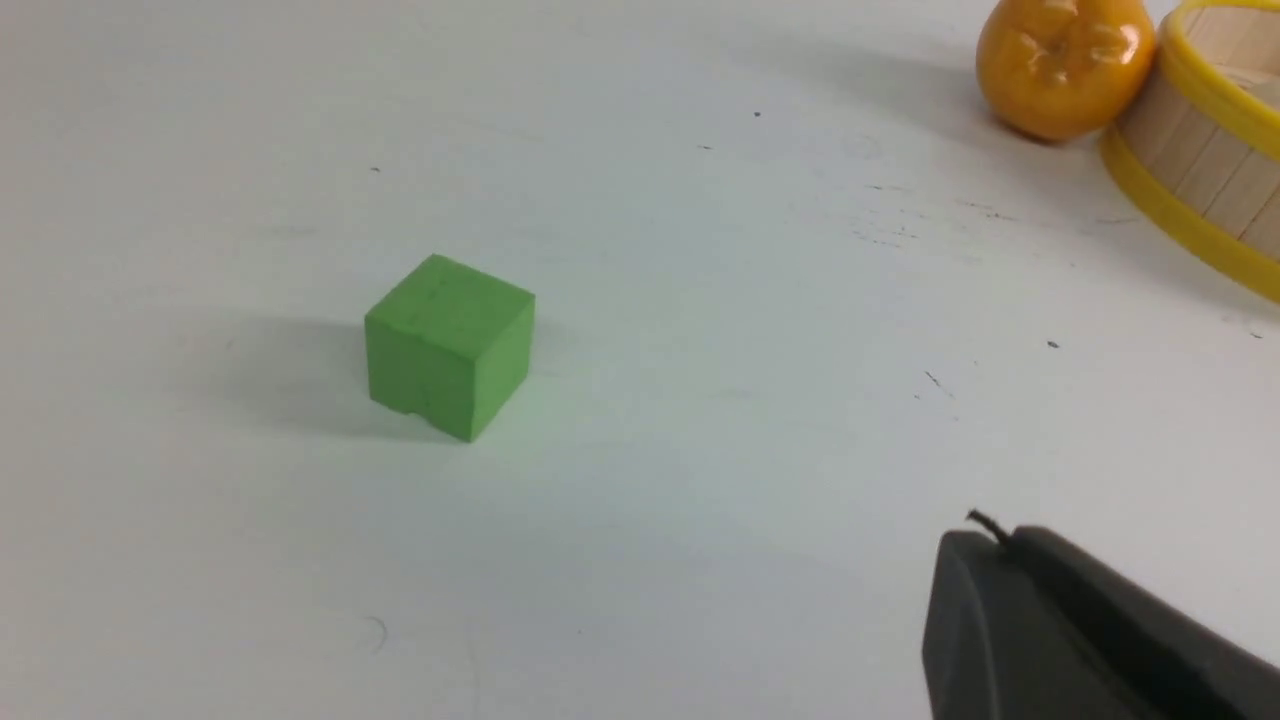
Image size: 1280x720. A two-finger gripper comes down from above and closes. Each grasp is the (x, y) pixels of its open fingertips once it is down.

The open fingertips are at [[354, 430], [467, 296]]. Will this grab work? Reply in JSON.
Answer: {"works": true}

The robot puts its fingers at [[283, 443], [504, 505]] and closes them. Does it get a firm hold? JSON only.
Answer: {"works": false, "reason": "misses"}

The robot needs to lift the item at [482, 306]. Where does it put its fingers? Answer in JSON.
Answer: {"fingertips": [[358, 340], [552, 395]]}

